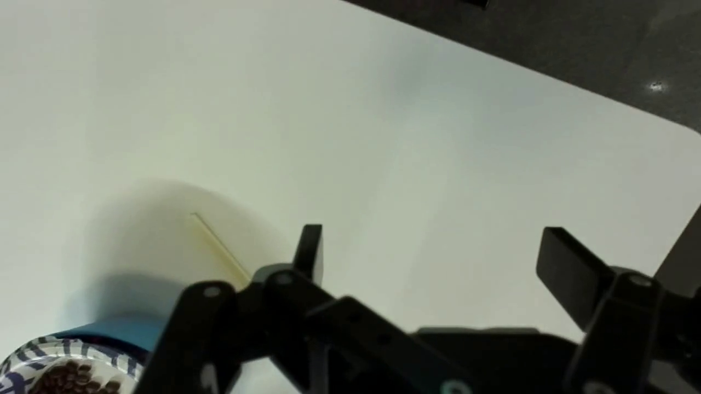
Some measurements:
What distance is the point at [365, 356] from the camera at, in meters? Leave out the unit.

0.080

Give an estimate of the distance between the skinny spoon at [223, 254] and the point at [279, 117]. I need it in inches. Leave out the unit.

5.2

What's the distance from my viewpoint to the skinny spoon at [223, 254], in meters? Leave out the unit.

0.358

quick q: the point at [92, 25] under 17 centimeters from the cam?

No.

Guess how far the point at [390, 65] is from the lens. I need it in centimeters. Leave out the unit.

30.5

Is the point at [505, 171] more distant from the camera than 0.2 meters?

Yes.

